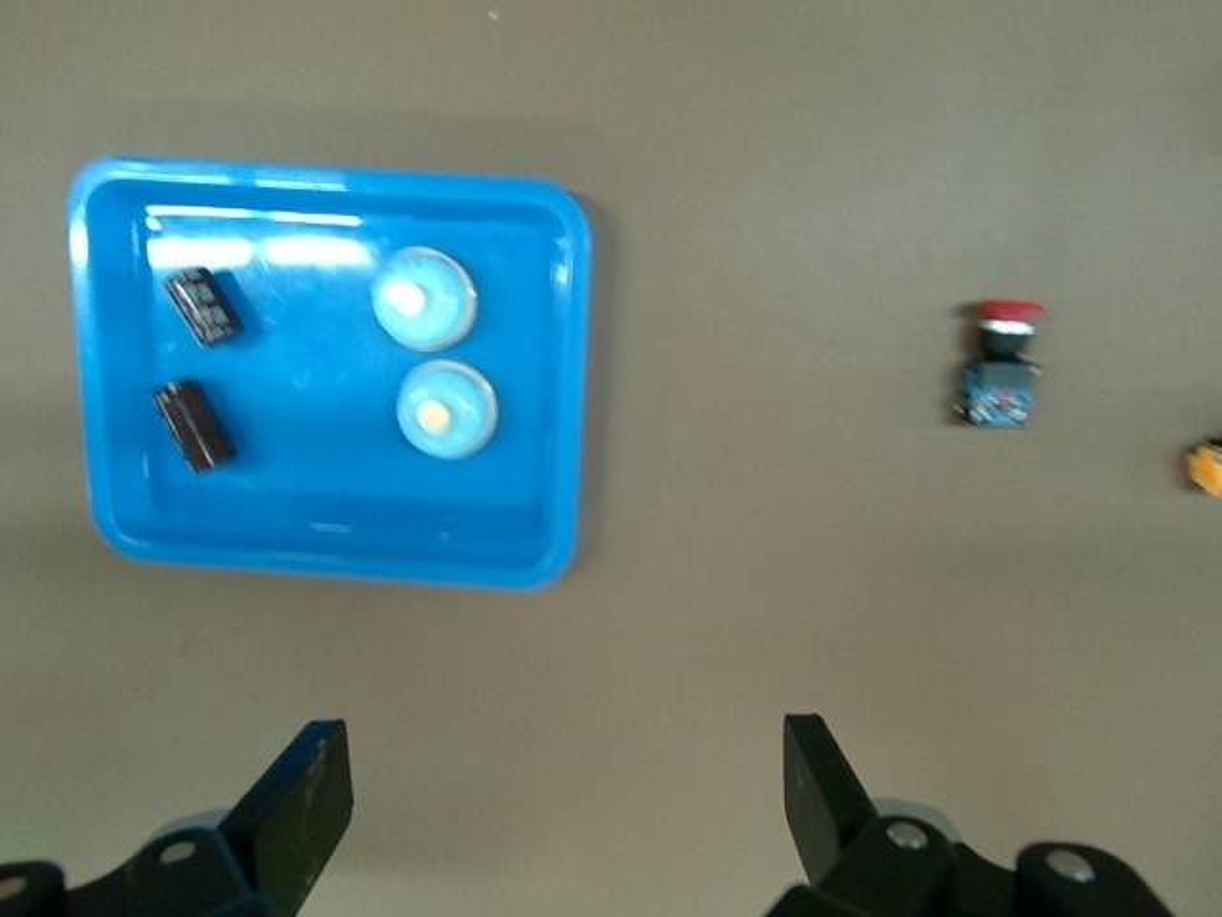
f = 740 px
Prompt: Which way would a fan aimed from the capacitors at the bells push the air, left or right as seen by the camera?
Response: right

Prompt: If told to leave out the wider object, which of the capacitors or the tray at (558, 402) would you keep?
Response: the capacitors

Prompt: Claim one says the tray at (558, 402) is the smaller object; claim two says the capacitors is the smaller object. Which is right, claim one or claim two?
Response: claim two

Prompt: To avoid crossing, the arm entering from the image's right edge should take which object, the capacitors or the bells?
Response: the bells

